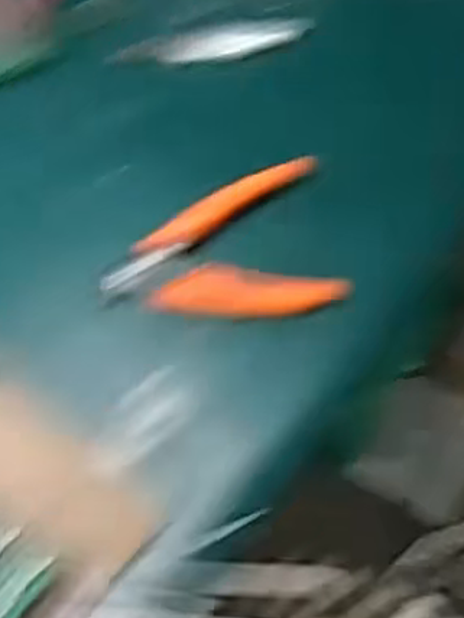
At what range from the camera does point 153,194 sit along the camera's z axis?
663mm

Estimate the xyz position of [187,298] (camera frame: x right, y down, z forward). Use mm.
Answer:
(-23, -6, 489)

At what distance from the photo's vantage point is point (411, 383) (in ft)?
3.580

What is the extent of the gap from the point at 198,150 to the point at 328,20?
139 mm

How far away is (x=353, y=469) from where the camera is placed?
1.080 metres

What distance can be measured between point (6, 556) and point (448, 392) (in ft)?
2.485

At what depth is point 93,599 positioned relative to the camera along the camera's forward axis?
1.396 ft

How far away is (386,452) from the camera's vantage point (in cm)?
108.7

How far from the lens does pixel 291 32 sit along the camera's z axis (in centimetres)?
60.5

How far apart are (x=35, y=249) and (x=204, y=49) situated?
17.2cm

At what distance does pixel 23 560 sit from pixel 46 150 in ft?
0.931

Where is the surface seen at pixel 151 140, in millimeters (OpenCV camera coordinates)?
(-58, -120, 654)

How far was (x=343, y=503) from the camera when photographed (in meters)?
1.076

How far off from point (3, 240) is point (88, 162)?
0.080 meters

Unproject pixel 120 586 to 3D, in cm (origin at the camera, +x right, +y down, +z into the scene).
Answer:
(-4.8, 12.0, 43.1)

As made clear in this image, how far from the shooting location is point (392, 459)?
42.86 inches

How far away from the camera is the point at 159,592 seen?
1.426 feet
